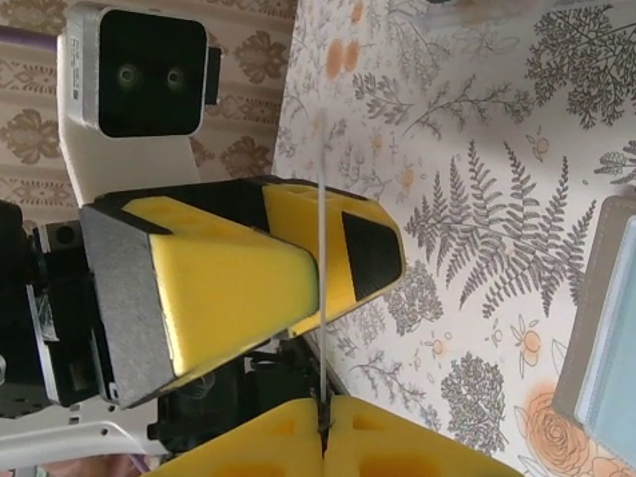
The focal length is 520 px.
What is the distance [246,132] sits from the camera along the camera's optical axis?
2.365 feet

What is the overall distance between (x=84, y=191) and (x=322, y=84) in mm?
398

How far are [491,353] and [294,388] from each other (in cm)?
23.4

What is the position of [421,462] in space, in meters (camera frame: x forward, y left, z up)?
(0.071, -0.014, -0.030)

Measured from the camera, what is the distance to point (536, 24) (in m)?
0.270

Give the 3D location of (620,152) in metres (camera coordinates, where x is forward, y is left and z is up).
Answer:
(0.224, -0.131, 0.037)

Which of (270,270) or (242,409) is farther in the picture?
(242,409)

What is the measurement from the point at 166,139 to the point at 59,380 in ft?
0.295

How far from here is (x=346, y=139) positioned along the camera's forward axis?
1.568 feet

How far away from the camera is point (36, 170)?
2.098 ft

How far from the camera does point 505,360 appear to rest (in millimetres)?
284

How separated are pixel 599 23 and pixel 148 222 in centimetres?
22.2

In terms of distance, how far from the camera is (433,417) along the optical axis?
1.116ft

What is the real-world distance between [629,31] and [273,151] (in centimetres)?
56.0

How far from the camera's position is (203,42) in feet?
0.609

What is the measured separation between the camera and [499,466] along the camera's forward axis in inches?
2.62

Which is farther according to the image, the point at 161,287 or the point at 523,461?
the point at 523,461

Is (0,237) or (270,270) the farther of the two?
(0,237)

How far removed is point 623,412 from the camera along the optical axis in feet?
0.675

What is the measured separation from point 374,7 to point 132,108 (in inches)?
12.73

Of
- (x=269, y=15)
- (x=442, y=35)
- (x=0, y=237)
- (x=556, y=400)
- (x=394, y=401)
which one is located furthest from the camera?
(x=269, y=15)

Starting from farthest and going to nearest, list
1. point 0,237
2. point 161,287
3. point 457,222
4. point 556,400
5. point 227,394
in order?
point 227,394
point 457,222
point 556,400
point 0,237
point 161,287

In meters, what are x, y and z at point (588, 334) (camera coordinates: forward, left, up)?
(0.228, -0.118, -0.042)
